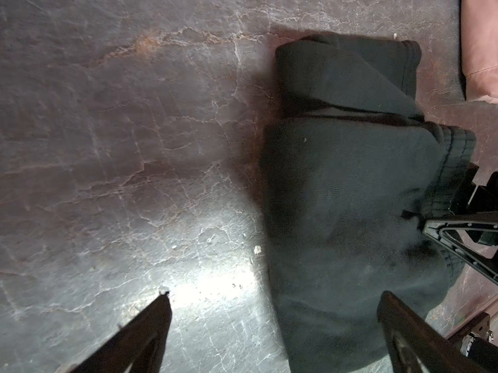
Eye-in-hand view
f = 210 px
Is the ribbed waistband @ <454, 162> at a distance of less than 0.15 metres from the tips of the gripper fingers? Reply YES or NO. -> NO
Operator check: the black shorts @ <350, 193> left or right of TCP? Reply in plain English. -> Relative to the end effector, the black shorts @ <350, 193> falls on the right.
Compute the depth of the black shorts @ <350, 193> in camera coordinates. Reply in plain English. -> The black shorts @ <350, 193> sits 0.157 metres from the camera.
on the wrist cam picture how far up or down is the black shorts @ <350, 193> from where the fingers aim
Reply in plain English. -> The TCP, moving up or down in the tool frame to center on the black shorts @ <350, 193>, needs to go 0.012 metres up.
